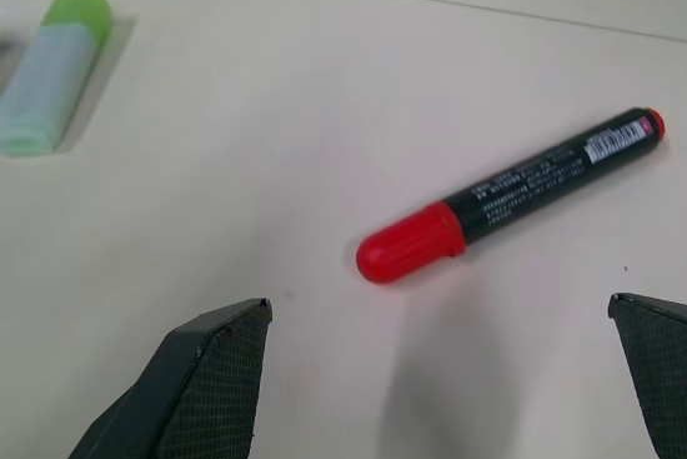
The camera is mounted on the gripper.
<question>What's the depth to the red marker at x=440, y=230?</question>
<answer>The camera is 16.7 cm from the red marker at x=440, y=230.</answer>
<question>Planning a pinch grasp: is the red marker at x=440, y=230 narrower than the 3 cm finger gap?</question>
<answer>Yes</answer>
